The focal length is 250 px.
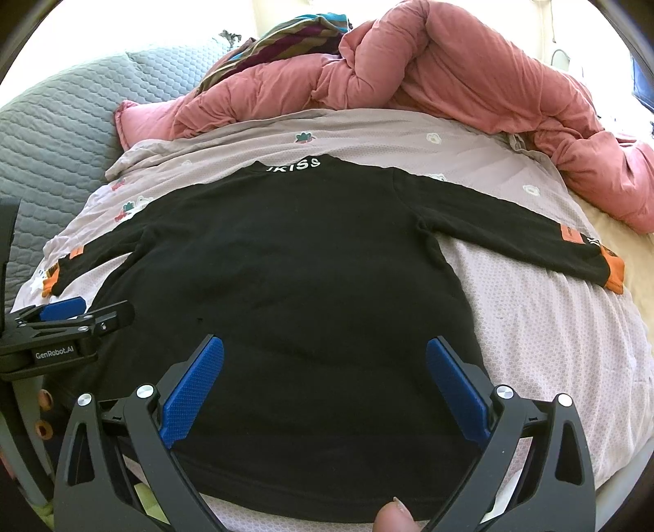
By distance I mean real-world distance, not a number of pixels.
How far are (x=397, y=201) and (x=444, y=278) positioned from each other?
137 mm

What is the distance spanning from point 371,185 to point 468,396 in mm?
315

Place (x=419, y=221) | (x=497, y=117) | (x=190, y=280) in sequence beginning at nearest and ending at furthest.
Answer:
(x=190, y=280)
(x=419, y=221)
(x=497, y=117)

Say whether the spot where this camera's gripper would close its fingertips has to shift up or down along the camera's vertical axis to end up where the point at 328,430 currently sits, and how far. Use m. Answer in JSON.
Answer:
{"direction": "down", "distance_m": 0.066}

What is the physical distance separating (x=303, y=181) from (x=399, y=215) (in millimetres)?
163

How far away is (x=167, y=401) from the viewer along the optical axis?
6.2 centimetres

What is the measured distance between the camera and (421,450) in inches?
4.60

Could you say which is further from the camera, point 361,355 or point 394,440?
point 361,355

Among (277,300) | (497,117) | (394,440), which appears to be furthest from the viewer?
(497,117)

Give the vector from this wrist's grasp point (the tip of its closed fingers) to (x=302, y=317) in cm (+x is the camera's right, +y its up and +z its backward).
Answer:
(-1.9, -0.2, -6.7)

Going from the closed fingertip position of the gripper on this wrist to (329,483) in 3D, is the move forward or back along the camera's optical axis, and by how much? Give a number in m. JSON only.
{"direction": "back", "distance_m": 0.019}

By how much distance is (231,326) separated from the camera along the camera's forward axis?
198 mm

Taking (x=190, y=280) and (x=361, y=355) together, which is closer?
(x=361, y=355)

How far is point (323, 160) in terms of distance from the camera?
41.0cm

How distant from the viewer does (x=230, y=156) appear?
0.476 m

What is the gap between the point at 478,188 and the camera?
32.6 cm

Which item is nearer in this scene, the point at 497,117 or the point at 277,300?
the point at 277,300

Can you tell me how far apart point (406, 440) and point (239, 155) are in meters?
0.546

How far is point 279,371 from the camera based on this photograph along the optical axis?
0.167 metres

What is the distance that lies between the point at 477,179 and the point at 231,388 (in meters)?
0.441

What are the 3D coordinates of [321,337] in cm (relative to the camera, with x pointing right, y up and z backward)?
(-0.2, -5.1, -18.2)

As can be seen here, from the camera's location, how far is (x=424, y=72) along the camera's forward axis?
1.505ft

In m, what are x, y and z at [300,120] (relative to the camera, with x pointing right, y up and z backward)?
(-0.062, 0.374, -0.554)

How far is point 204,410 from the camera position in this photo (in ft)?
0.478

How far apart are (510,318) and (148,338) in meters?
0.336

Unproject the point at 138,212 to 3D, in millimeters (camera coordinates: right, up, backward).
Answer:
(-368, 112, -386)

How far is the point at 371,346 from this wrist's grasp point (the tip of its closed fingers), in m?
0.056
